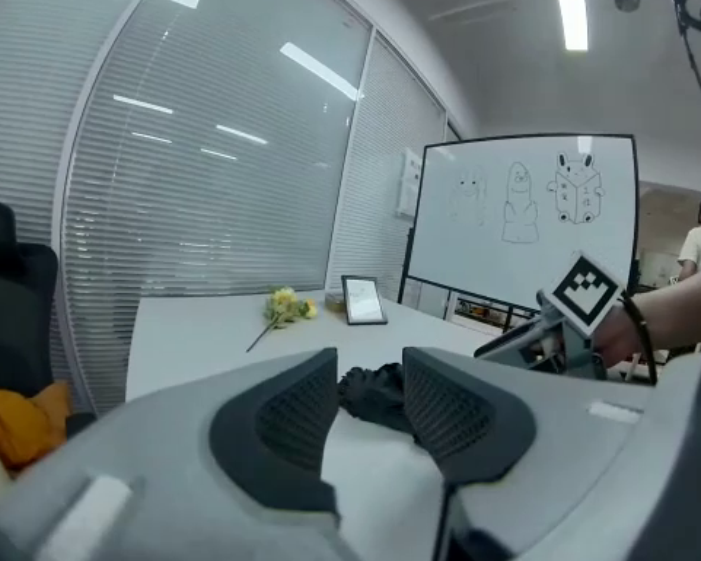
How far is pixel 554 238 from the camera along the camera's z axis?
0.774 m

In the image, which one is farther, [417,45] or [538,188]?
[417,45]

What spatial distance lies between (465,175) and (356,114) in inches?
28.57

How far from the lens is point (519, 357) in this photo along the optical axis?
0.210 metres

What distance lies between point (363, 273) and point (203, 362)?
104.3cm

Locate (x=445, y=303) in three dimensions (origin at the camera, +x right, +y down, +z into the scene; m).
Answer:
(1.180, 0.318, 2.626)

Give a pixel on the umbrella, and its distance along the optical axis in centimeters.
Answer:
(370,394), 33.2 centimeters

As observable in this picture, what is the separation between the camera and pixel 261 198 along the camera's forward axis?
0.823 meters

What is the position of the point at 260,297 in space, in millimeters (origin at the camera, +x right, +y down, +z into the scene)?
(-359, 75, 860)

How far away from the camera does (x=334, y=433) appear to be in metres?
0.329

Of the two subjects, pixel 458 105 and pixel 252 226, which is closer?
pixel 252 226

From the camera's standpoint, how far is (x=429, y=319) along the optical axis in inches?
36.12

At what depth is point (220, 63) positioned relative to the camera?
515 millimetres

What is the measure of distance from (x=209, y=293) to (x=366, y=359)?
0.638 m

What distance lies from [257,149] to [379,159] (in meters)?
0.769

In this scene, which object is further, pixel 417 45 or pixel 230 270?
pixel 417 45

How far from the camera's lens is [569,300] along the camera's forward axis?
0.164 metres

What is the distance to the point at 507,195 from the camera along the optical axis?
0.919m
